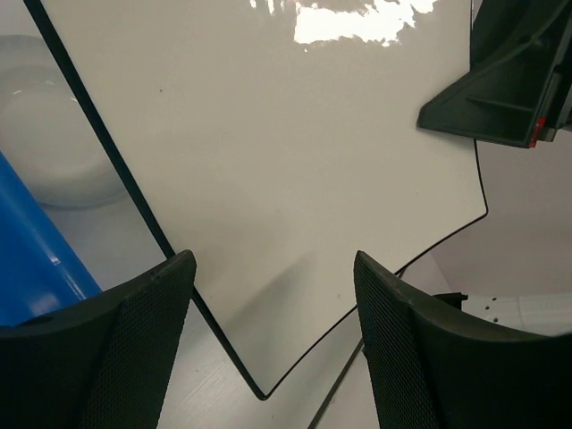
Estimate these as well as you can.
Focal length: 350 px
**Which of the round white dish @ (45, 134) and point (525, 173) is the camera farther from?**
point (525, 173)

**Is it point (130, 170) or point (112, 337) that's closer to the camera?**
point (112, 337)

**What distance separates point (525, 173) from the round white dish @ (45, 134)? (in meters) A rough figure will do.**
0.79

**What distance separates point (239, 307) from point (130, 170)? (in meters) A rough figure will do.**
0.08

